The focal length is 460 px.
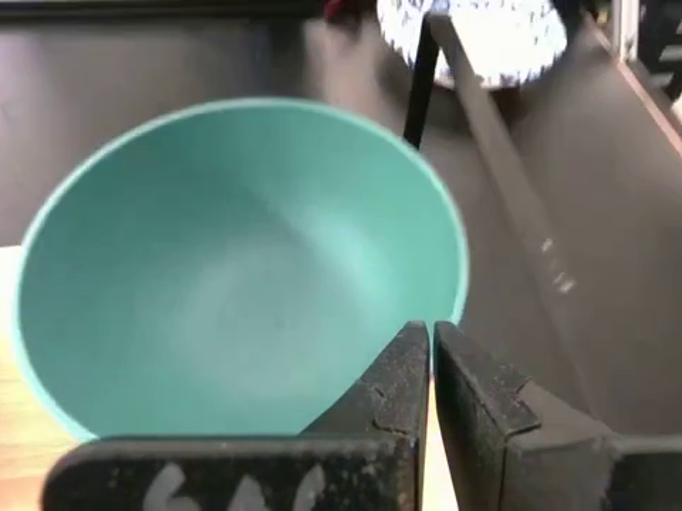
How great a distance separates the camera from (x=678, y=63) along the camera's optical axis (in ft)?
2.01

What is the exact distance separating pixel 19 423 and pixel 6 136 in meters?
0.26

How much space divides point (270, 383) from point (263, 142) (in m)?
0.10

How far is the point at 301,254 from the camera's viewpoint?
21.8cm

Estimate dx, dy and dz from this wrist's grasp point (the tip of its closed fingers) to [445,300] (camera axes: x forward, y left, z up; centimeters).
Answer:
(5.6, -1.6, 0.4)

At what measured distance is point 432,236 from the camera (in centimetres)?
17.6

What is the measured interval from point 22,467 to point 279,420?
0.13 m

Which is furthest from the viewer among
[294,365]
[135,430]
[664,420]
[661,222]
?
[661,222]

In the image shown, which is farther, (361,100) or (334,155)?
(361,100)

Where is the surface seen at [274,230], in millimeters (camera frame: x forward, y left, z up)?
(218, 30, 11)

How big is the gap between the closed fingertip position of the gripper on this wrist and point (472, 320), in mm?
215

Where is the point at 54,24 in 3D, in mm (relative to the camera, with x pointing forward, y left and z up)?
(474, 275, 223)

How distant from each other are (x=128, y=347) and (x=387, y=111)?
31.4 cm

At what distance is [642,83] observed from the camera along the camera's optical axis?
45.6 cm

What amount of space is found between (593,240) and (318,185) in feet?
0.82

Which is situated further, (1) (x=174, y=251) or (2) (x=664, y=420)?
(2) (x=664, y=420)

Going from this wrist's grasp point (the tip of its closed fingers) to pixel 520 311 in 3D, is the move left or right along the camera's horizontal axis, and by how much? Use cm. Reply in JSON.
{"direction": "right", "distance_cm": 10.5}

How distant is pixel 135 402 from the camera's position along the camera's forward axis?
167 millimetres

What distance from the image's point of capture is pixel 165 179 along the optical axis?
0.20 m

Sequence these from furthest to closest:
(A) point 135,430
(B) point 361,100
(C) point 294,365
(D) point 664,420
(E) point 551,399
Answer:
1. (B) point 361,100
2. (D) point 664,420
3. (C) point 294,365
4. (A) point 135,430
5. (E) point 551,399

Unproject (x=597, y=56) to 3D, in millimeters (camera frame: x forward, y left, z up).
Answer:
(477, -281, 219)

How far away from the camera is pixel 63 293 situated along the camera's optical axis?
0.17 m

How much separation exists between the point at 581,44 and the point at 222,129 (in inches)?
18.38

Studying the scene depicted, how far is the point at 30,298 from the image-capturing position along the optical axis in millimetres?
154

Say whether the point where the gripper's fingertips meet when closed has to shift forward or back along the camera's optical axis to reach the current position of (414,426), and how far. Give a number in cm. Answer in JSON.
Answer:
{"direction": "back", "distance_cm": 4.9}

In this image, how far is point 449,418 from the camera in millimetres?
84
